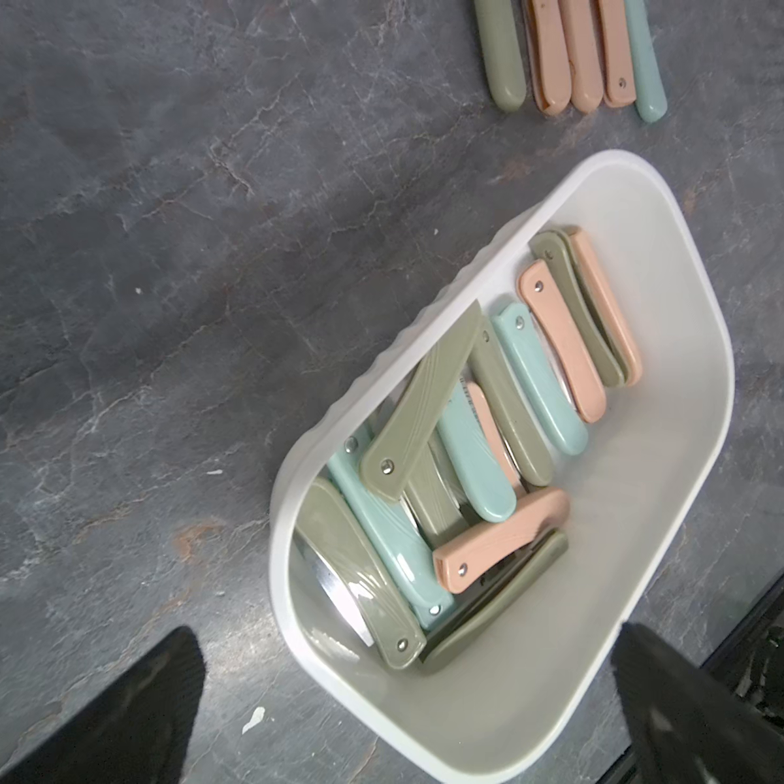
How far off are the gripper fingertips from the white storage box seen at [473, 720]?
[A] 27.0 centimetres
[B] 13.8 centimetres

B

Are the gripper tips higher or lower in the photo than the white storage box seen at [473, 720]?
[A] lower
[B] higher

B

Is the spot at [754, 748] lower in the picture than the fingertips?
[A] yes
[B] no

A

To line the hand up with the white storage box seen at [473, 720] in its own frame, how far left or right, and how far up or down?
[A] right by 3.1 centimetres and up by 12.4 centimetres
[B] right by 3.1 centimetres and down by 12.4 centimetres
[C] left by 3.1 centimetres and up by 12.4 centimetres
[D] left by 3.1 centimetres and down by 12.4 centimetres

B

